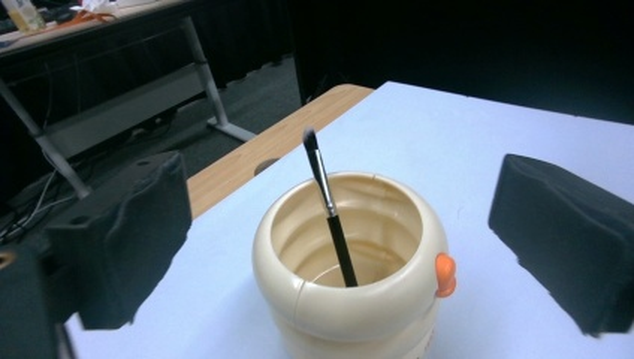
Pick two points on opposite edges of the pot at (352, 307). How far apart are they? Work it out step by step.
Actual span ~ 8.8 cm
Edges: (253, 265), (434, 265)
Span in pixels = 434 - 253 = 181 px
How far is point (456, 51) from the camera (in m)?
0.881
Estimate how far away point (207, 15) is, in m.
2.007
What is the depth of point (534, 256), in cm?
7.7
